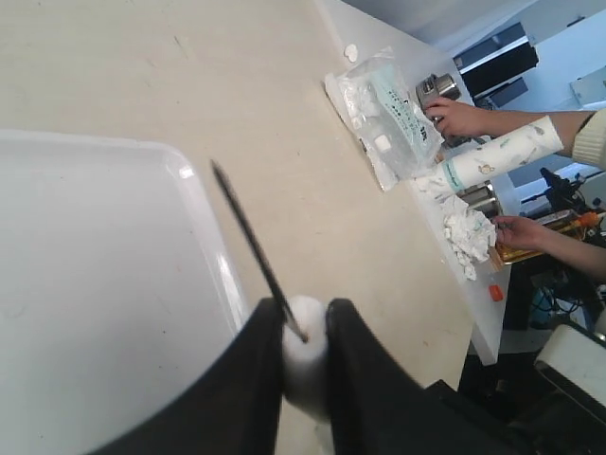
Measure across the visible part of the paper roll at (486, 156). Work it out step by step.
Real size ~ 6.3 cm
Endpoints: (481, 145), (495, 176)
Size in the image = sqrt((495 - 481)**2 + (176 - 145)**2) = 34 px
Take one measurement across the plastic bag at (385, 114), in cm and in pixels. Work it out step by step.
Real size ~ 21.5 cm
Endpoints: (358, 66), (418, 174)
Size in the image = sqrt((418 - 358)**2 + (174 - 66)**2) = 124 px
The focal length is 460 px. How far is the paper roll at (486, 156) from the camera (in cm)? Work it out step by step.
Depth = focal length * real size / size in the image = 460 * 6.3 / 34 = 85.2 cm
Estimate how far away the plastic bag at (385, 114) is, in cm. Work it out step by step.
Depth = focal length * real size / size in the image = 460 * 21.5 / 124 = 79.8 cm
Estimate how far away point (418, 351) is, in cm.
60.0
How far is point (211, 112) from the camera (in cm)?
45.2
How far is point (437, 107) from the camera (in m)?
1.03
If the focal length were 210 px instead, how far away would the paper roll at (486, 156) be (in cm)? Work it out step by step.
Depth = focal length * real size / size in the image = 210 * 6.3 / 34 = 38.9 cm
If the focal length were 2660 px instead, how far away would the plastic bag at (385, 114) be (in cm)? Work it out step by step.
Depth = focal length * real size / size in the image = 2660 * 21.5 / 124 = 461.2 cm
